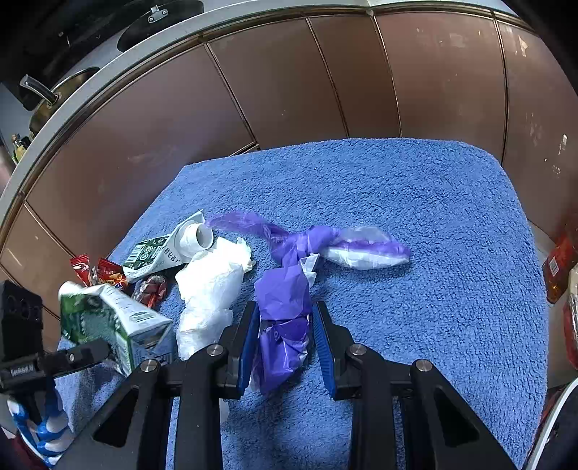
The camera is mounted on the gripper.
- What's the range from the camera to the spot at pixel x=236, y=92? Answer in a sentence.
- The depth of the spot at pixel x=236, y=92 is 41.0 centimeters.
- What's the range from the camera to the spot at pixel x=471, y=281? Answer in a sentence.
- The depth of the spot at pixel x=471, y=281 is 10.2 centimeters.
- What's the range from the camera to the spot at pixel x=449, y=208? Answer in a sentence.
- The depth of the spot at pixel x=449, y=208 is 13.9 centimeters.
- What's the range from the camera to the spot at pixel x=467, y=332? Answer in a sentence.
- The depth of the spot at pixel x=467, y=332 is 8.6 centimeters.
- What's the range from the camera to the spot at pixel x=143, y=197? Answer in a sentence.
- The depth of the spot at pixel x=143, y=197 is 43.6 centimeters.
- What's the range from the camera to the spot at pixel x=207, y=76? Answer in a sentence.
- The depth of the spot at pixel x=207, y=76 is 35.4 centimeters.
